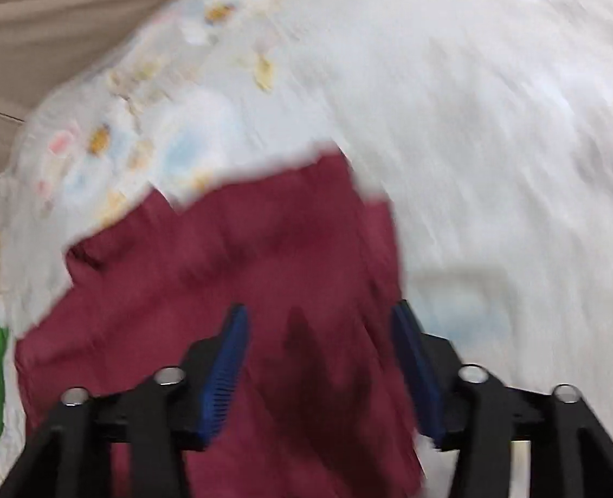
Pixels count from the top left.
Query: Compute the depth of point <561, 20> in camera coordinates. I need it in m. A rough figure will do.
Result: Roughly 0.19 m.
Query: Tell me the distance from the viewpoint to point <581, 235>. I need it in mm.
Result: I'd estimate 154 mm.
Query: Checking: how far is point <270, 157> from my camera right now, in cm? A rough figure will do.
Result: That's 30 cm.
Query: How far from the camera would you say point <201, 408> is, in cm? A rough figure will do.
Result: I'd say 7 cm.
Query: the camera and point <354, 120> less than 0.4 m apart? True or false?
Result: True
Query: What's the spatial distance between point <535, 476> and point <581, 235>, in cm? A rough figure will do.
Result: Somewhere around 17 cm.
